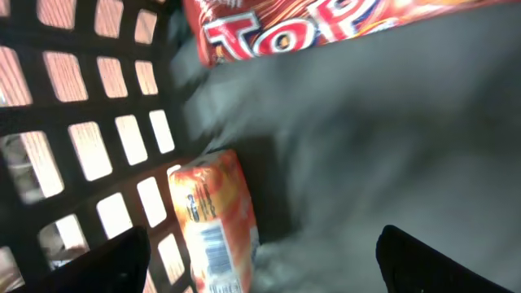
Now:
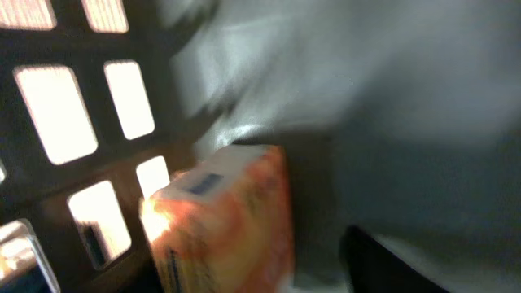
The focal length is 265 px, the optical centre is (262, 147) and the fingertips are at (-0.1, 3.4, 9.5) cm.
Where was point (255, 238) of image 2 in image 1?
[230, 190]
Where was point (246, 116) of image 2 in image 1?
[227, 134]
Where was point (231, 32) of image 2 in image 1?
[216, 89]
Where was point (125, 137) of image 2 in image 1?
[160, 152]
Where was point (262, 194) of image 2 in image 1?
[230, 170]
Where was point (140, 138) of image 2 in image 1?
[168, 153]
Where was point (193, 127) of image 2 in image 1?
[197, 145]
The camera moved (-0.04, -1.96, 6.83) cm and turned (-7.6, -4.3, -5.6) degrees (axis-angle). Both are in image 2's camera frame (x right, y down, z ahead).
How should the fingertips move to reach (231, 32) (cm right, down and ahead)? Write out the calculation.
Match in image 1: (216, 89)
Lens distortion: small
With the camera's turn undone = (216, 89) rotated by (7.6, 4.3, 5.6) degrees = (243, 48)
Parallax in y = 48 - 32 = 16 px
Pixels from centre = 48 - 147 = -99 px
Depth = (focal length · move down - pixels from centre · move ahead) / parallax = (265 · (-1.96) - (-99) · 6.83) / 16 = (-519.4 - (-676.17)) / 16 = 156.77 / 16 = 9.8 cm
Right of the camera = (x - centre x) · depth / focal length = (231 - 262) · 9.8 / 265 = -1.1 cm
Down from the camera = (y - centre y) · depth / focal length = (32 - 147) · 9.8 / 265 = -4.3 cm
From the fingertips = (right, down, depth) - fingertips = (-1.1, -4.3, 9.8) - (-0.1, 3.4, 9.5) = (-1.0, -7.7, 0.3) cm
Between the fingers? no
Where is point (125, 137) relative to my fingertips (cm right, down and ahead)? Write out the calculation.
Match in image 1: (160, 152)
Lens distortion: small
With the camera's turn undone = (160, 152) rotated by (7.6, 4.3, 5.6) degrees = (183, 108)
Parallax in x = 183 - 125 = 58 px
Pixels from centre = 183 - 262 = -79 px
Depth = (focal length · move right - pixels from centre · move ahead) / parallax = (265 · (-0.04) - (-79) · 6.83) / 58 = (-10.6 - (-539.57)) / 58 = 528.97 / 58 = 9.1 cm
Right of the camera = (x - centre x) · depth / focal length = (125 - 262) · 9.1 / 265 = -4.7 cm
Down from the camera = (y - centre y) · depth / focal length = (137 - 147) · 9.1 / 265 = -0.3 cm
From the fingertips = (right, down, depth) - fingertips = (-4.7, -0.3, 9.1) - (-0.1, 3.4, 9.5) = (-4.6, -3.7, -0.4) cm
Between the fingers? no
